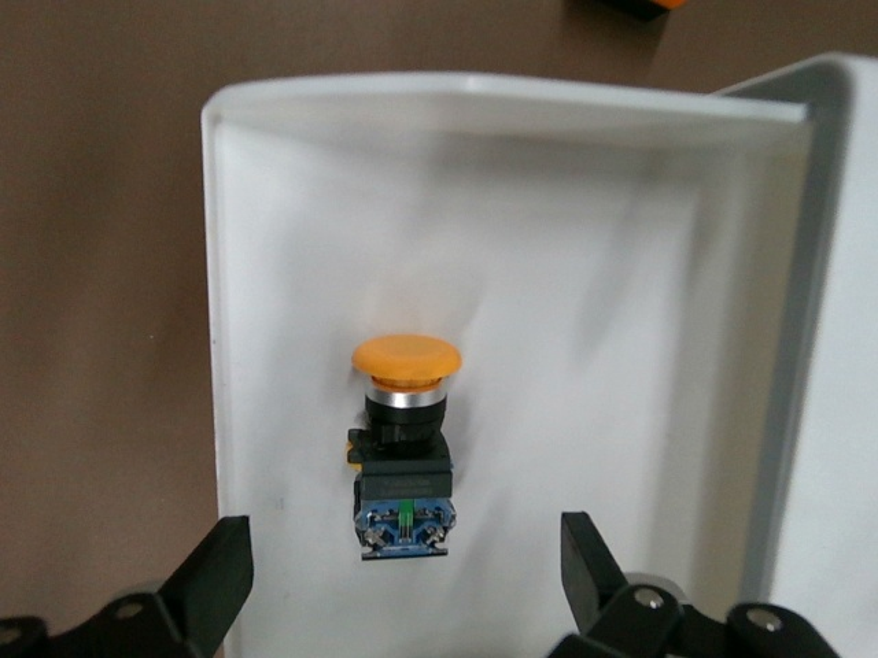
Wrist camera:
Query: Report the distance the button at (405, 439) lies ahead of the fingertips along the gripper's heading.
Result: 2.5 cm
